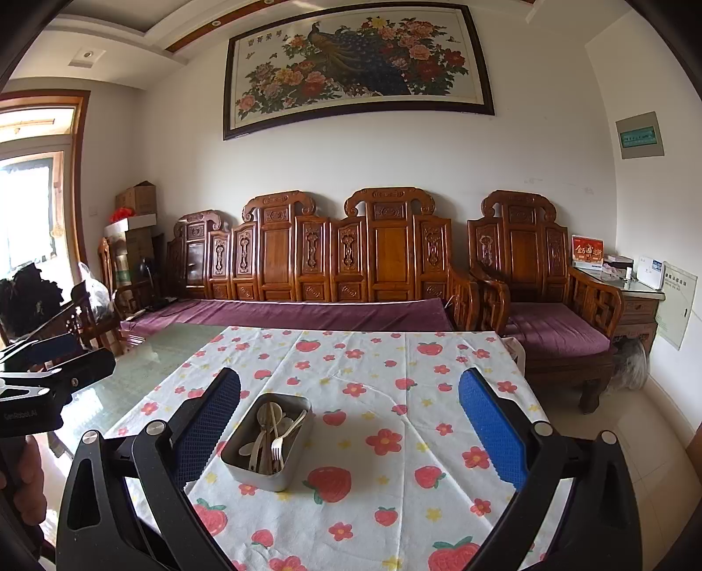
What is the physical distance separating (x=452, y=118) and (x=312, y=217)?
1065 mm

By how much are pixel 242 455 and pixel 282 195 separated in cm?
151.2

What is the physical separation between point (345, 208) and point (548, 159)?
4.496 ft

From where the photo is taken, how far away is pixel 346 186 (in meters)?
1.53

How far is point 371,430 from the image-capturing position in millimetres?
496

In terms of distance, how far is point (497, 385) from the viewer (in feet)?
1.89

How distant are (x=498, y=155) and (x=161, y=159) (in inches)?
101.02

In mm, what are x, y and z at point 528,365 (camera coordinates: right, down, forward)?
(708, 273, 878)

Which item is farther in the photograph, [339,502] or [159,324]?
[159,324]

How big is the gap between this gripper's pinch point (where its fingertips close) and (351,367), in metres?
0.61

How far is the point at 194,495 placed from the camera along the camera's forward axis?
31.7 cm

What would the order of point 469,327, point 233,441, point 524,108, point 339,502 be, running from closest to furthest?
1. point 339,502
2. point 233,441
3. point 469,327
4. point 524,108

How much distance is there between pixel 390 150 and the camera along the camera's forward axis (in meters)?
1.42

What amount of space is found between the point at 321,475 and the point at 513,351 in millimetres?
811

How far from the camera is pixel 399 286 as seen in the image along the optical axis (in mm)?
1509

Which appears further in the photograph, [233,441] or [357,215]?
[357,215]

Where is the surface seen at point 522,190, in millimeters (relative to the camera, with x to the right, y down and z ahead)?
(1052, -643, 1309)

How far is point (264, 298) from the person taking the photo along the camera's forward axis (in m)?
1.68

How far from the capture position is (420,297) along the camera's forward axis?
1491 mm

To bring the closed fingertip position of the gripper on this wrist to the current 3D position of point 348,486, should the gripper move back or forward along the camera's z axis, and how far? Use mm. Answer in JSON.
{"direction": "forward", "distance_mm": 240}

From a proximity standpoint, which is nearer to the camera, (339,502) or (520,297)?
(339,502)

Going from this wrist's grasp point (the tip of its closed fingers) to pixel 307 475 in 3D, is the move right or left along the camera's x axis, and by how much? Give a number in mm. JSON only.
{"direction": "left", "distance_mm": 74}

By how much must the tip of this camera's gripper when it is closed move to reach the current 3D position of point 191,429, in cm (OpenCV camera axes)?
(-5.4, 0.8, -5.8)

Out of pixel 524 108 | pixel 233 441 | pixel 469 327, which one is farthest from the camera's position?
pixel 524 108

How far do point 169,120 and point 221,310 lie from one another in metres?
1.78

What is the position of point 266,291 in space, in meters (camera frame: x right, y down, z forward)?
(-0.527, -0.033, 1.677)

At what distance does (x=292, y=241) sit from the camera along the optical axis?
1.62 meters
